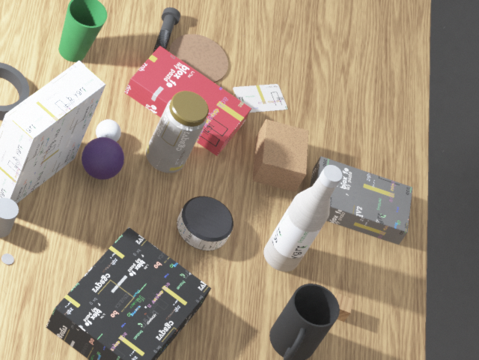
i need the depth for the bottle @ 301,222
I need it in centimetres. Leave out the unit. 276
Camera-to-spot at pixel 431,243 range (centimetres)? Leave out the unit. 400
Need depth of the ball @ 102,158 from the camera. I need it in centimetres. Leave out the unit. 280
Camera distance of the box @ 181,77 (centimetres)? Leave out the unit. 298
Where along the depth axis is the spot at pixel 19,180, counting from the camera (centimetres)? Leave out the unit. 270
